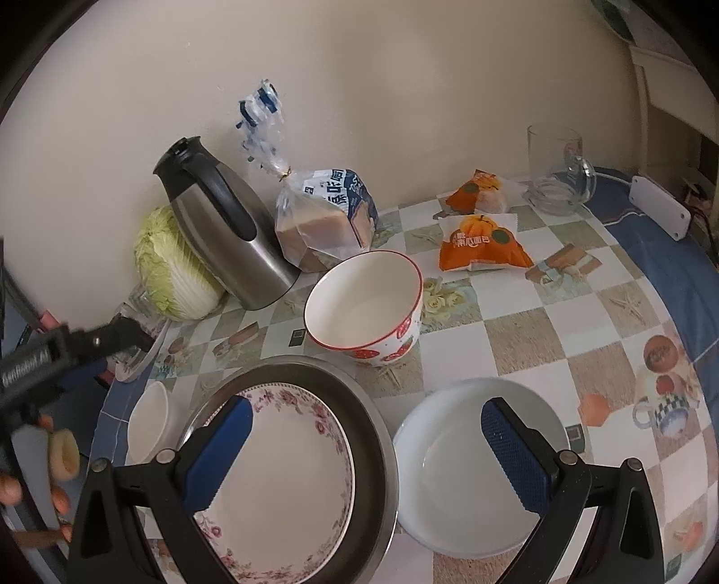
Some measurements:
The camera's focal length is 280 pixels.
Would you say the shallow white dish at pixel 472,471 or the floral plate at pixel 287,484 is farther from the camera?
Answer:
The floral plate.
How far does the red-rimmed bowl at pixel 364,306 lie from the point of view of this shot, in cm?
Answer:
31 cm.
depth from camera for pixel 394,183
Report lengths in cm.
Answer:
42 cm.
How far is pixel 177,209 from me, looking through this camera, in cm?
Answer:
29 cm.
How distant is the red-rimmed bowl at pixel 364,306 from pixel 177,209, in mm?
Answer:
290 mm.
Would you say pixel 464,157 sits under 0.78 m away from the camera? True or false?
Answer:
True.
